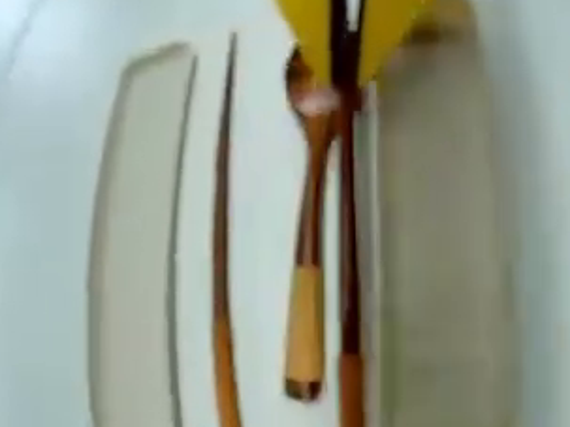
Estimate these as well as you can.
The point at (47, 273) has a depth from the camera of 0.211 metres.
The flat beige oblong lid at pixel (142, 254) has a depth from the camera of 0.190 metres.
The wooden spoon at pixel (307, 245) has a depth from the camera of 0.158 metres.
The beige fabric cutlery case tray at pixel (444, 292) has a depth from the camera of 0.142 metres.
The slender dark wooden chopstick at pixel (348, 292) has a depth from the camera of 0.126 metres.
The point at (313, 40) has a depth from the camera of 0.126 metres.
